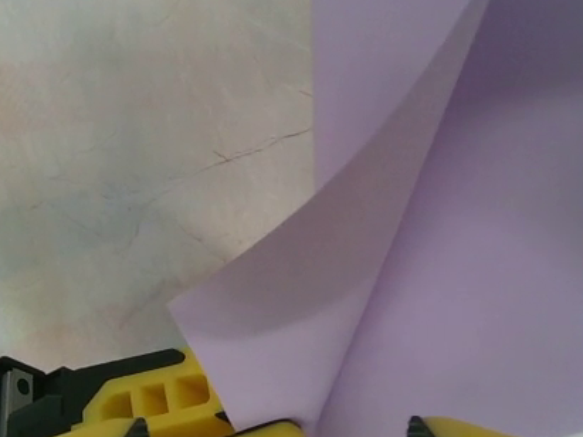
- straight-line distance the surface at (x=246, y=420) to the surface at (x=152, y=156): 11.1 cm
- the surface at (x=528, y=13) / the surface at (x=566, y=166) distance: 3.2 cm
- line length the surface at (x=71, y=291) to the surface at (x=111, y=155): 11.5 cm
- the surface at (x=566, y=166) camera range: 11.6 cm
